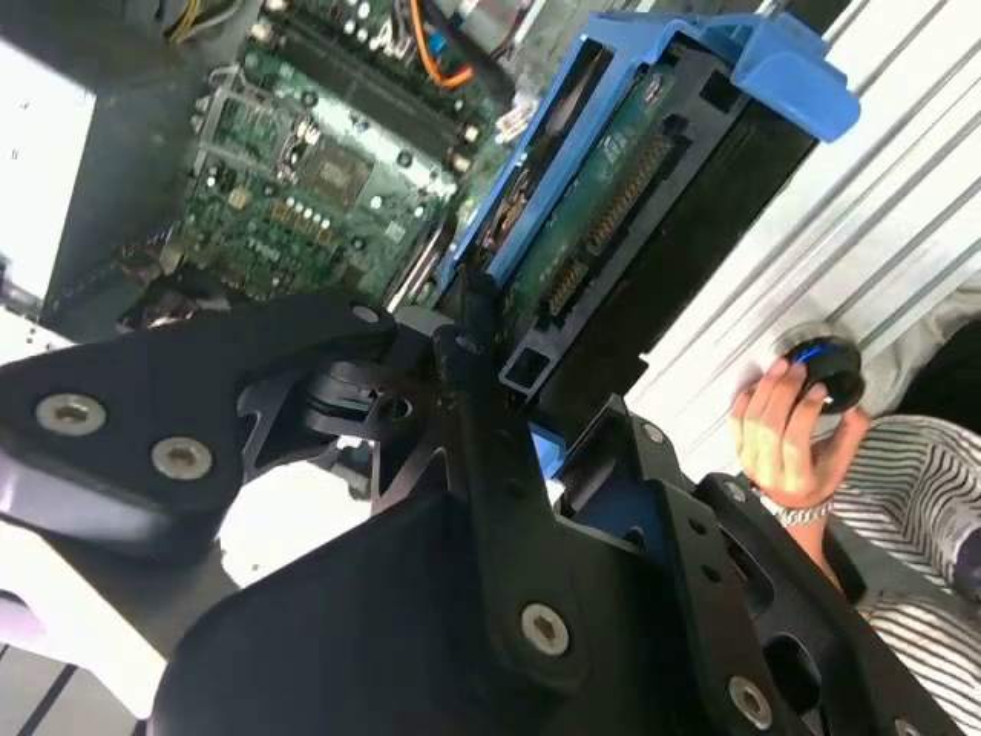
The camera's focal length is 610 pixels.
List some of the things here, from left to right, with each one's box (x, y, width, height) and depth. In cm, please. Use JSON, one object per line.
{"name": "green circuit board", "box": [176, 48, 284, 253], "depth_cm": 44.7}
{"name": "orange cable", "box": [409, 0, 65, 87], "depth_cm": 36.5}
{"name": "green circuit board", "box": [500, 66, 174, 274], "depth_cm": 11.0}
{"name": "metal bracelet", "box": [760, 494, 74, 33], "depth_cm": 56.4}

